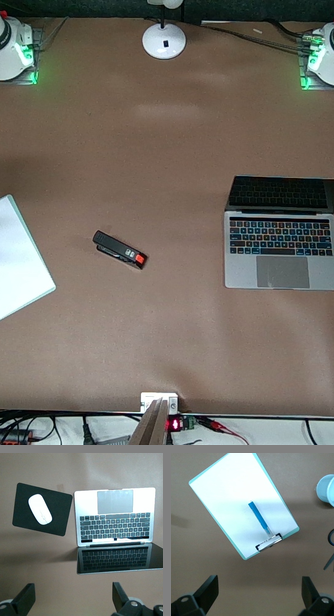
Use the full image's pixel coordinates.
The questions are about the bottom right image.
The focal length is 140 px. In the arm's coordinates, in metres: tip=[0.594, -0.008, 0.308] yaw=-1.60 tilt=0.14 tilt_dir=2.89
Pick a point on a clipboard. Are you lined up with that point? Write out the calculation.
Clipboard: at (244, 538)
Where the gripper would land: (269, 522)
Offset right in the image ≈ -0.084 m
Offset up in the image ≈ -0.055 m
Image right, in the arm's axes = (cos(yaw), sin(yaw)) = (cos(-1.60), sin(-1.60)) = (-0.029, -1.000)
Image up, in the arm's axes = (-sin(yaw), cos(yaw)) = (1.000, -0.029)
Move = offset right · image right + offset up · image up = -0.084 · (-0.029, -1.000) + (-0.055) · (1.000, -0.029) = (-0.053, 0.086) m
New position = tip + move = (0.594, -0.008) + (-0.053, 0.086) = (0.541, 0.078) m
Length of the move = √((-0.053)² + 0.086²) = 0.101 m
Lined up (within 0.02 m)? 0.101 ≥ 0.02, so no
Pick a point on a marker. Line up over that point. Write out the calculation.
Marker: at (259, 519)
Where the gripper would land: (269, 522)
Offset right in the image ≈ -0.031 m
Offset up in the image ≈ 0.014 m
Image right, in the arm's axes = (cos(yaw), sin(yaw)) = (cos(-1.60), sin(-1.60)) = (-0.029, -1.000)
Image up, in the arm's axes = (-sin(yaw), cos(yaw)) = (1.000, -0.029)
Move = offset right · image right + offset up · image up = -0.031 · (-0.029, -1.000) + 0.014 · (1.000, -0.029) = (0.015, 0.031) m
New position = tip + move = (0.594, -0.008) + (0.015, 0.031) = (0.609, 0.023) m
Length of the move = √(0.015² + 0.031²) = 0.034 m
Lined up to begin with (within 0.02 m)? 0.034 ≥ 0.02, so no
